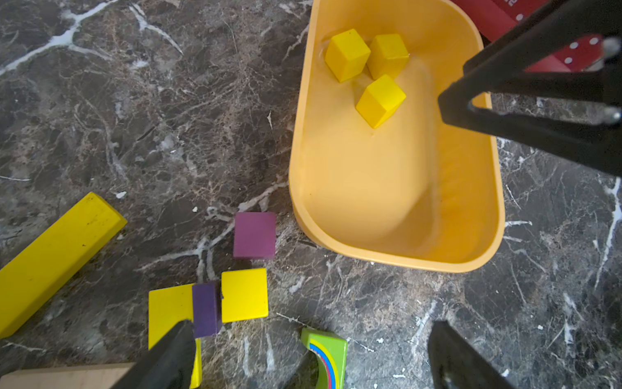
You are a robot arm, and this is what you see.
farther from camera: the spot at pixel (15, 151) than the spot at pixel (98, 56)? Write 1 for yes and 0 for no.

0

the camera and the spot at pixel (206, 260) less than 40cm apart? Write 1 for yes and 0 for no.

1

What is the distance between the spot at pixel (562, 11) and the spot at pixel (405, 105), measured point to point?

about 20.3cm

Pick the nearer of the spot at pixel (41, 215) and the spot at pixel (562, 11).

the spot at pixel (562, 11)

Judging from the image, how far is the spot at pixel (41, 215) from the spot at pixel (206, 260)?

about 12.2cm

